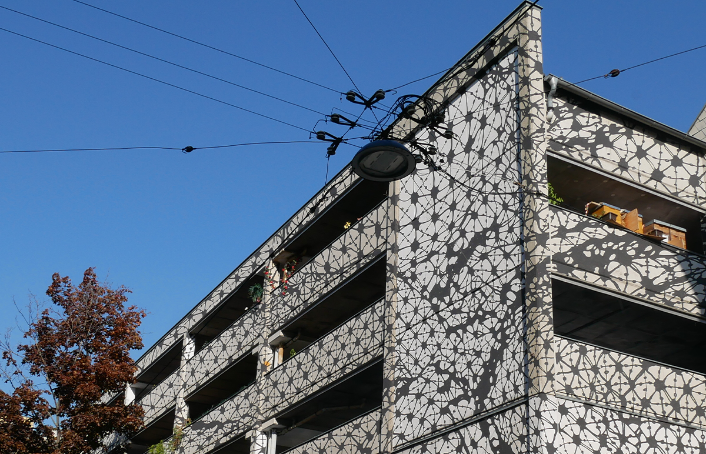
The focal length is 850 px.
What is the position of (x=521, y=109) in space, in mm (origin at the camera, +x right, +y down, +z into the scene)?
(3370, -2347, 16938)

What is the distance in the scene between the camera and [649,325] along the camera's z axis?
61.0 feet

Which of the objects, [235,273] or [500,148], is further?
[235,273]

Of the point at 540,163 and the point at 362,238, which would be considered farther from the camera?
the point at 362,238

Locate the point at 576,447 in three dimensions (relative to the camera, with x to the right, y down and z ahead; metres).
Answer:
(3.73, 3.68, 14.12)

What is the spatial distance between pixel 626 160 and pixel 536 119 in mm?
2795

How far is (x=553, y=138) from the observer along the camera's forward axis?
17219 mm

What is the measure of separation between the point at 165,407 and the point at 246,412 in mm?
6902

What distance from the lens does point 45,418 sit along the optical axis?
26688mm

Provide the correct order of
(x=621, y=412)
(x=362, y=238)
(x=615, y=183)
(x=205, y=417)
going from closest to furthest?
(x=621, y=412)
(x=615, y=183)
(x=362, y=238)
(x=205, y=417)

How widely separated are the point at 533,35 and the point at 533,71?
0.88 m

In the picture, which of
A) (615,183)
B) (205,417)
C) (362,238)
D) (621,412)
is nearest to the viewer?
(621,412)

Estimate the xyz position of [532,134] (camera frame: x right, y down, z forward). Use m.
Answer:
(3.51, -1.80, 16.56)

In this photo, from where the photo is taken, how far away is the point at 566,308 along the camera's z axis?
1814 centimetres

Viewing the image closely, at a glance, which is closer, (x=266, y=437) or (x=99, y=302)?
(x=266, y=437)

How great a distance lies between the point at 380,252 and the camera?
68.2ft

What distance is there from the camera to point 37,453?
26.0 metres

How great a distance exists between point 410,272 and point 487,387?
4.10 m

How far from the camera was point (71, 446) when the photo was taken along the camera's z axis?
2609 cm

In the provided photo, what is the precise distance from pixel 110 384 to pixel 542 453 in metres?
18.0

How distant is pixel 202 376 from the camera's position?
29.1 meters

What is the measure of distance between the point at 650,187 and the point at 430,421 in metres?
6.95

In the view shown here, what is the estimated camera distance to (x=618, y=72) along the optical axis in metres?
16.7
